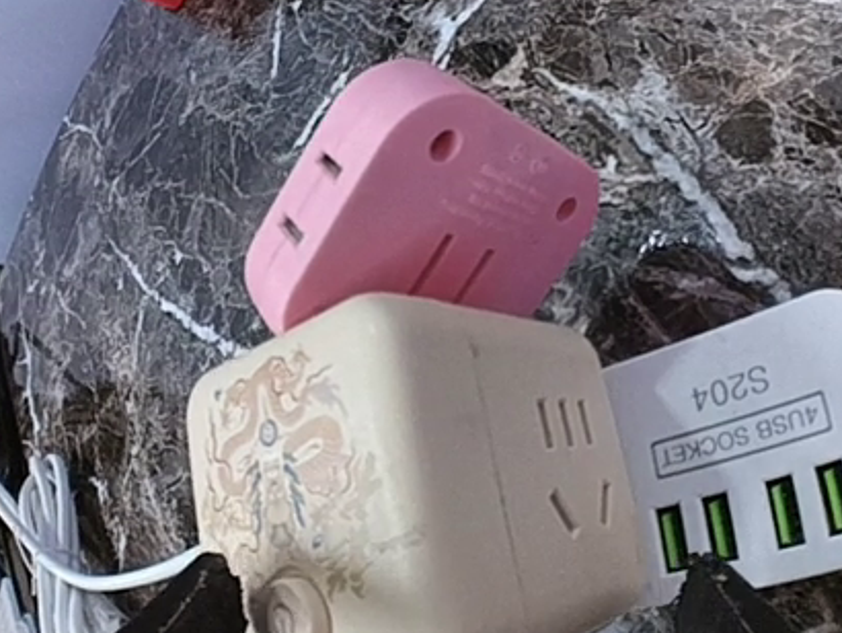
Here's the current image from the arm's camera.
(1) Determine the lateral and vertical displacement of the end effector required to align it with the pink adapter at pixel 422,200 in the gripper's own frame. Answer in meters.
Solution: Go 0.007 meters to the left and 0.042 meters up.
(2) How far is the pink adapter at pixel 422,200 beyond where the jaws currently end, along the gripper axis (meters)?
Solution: It's 0.047 meters.
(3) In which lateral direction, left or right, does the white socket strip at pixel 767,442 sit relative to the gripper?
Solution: I'm going with right.
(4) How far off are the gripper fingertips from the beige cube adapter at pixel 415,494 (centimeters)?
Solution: roughly 2.4 centimeters
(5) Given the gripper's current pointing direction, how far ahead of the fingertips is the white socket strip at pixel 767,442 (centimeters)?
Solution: About 2.4 centimeters, forward only.
